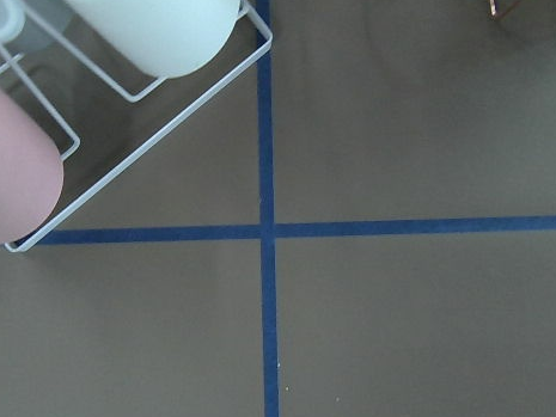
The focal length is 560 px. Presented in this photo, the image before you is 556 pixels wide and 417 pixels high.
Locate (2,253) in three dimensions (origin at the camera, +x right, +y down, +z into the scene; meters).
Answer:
(-0.190, 0.031, 0.373)

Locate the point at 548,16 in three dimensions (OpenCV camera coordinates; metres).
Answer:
(0.187, -0.134, 0.407)

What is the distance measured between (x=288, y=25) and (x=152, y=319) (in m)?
0.23

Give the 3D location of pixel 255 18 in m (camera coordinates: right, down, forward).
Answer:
(-0.016, -0.133, 0.396)

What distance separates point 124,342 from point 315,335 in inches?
5.14

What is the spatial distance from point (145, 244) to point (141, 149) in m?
0.07

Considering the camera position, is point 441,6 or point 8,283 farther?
point 441,6

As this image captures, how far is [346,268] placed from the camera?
1.263 ft

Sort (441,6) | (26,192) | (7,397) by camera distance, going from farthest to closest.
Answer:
1. (441,6)
2. (7,397)
3. (26,192)

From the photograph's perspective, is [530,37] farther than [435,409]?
Yes

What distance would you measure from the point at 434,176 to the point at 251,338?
0.17 meters

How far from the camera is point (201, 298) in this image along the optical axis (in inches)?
14.87

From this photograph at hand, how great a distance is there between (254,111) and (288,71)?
0.122ft

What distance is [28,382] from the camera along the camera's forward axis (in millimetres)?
366

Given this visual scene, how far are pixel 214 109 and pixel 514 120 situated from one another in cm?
20.8

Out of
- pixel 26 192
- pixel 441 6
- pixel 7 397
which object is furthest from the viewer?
pixel 441 6

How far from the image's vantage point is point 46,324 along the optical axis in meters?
0.37

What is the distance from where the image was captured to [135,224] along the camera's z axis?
1.246ft

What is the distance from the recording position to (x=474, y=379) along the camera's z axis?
383mm

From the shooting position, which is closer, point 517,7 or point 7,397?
point 7,397

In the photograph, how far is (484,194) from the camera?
1.293 feet

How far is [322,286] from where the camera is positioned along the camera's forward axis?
0.38m

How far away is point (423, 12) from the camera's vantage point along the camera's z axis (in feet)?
1.32
